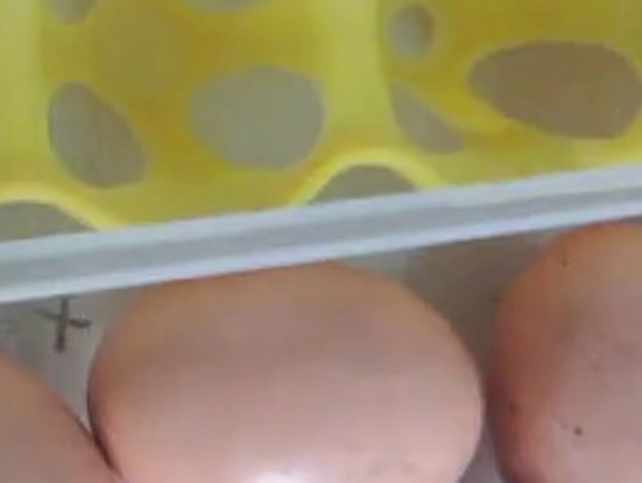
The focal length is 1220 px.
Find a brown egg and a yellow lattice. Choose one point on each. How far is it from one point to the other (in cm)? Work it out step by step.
Brown egg: pixel (297, 407), depth ~ 16.5 cm
Yellow lattice: pixel (464, 28), depth ~ 19.6 cm
Offset in the image plane ~ 6.4 cm
Depth offset = 19.6 - 16.5 = 3.1 cm
Total distance = sqrt(offset in the image plane**2 + depth offset**2) = sqrt(6.4**2 + 3.1**2) = 7.1 cm
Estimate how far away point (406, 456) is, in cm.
16.8
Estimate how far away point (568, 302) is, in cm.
18.0
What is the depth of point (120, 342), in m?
0.172
